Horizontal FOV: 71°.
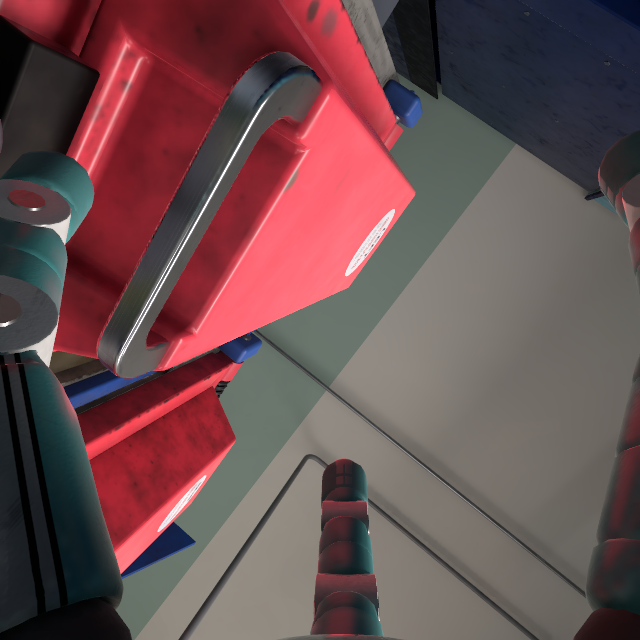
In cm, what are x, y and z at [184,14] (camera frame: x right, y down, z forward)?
(-5.0, -11.3, 16.5)

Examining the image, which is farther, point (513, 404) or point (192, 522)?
point (192, 522)

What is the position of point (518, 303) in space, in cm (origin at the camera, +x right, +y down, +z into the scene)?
(67.9, -5.6, 152.0)

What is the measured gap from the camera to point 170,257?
164 millimetres

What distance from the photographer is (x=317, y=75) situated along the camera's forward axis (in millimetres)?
167

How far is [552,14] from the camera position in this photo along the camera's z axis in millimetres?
660

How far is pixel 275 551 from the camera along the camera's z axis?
1.977 m

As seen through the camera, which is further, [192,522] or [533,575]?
[192,522]

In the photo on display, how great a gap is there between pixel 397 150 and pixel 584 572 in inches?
65.25

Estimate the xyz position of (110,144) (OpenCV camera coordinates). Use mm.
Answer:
(-91, -76, 192)

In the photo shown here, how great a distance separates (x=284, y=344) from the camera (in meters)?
1.794

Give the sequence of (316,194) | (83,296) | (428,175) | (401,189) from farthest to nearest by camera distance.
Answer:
(428,175) → (401,189) → (316,194) → (83,296)

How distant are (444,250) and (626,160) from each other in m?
1.522

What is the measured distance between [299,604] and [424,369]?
4.063ft

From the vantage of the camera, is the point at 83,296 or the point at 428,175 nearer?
the point at 83,296

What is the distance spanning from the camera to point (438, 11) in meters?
0.924

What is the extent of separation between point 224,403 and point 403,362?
0.796 meters

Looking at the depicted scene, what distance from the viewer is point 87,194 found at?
0.360 ft

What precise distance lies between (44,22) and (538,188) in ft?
5.106

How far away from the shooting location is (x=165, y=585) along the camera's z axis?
2.197m

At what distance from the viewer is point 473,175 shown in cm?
149.2

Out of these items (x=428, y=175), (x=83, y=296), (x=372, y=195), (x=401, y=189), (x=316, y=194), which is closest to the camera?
(x=83, y=296)

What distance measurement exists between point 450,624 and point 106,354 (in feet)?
6.935
